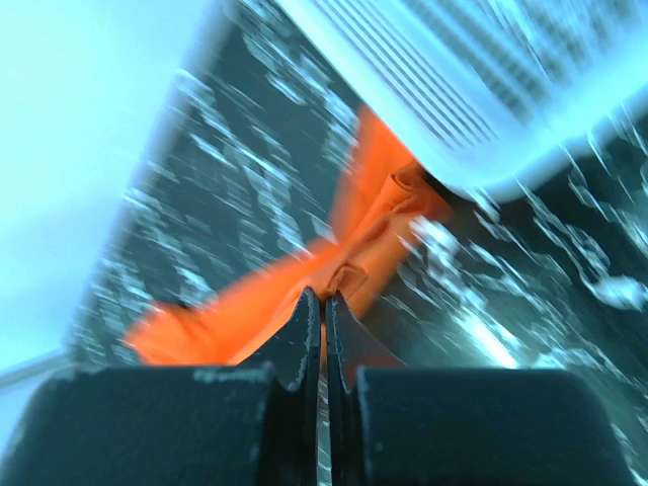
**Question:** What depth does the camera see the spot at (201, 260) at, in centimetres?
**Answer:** 53.5

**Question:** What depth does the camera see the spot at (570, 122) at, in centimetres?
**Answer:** 19.2

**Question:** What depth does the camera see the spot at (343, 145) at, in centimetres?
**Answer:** 37.6

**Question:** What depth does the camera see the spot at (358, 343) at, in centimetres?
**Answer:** 9.2

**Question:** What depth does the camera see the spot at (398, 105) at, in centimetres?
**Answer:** 23.4

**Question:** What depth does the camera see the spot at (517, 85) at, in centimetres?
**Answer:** 27.7

